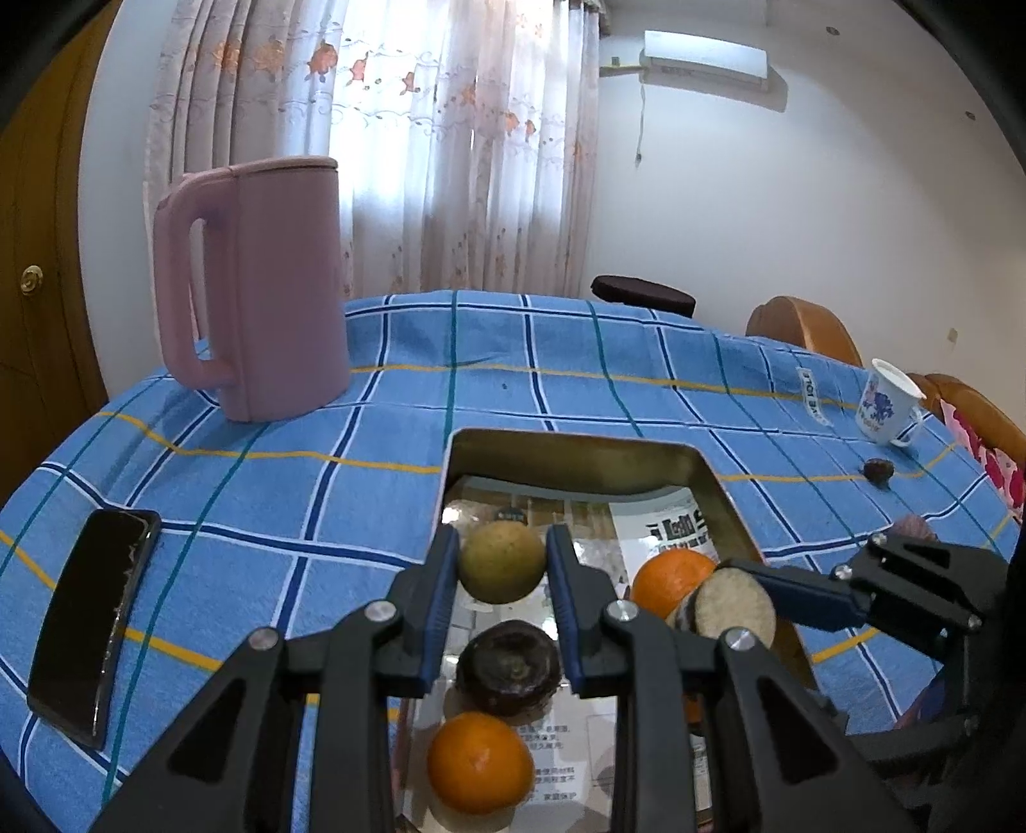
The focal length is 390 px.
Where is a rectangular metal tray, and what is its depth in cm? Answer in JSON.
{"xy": [705, 480], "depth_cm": 20.5}
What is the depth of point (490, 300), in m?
0.418
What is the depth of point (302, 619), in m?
0.148
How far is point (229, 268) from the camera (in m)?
0.219
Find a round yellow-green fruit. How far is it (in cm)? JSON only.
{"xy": [503, 562], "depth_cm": 10.6}
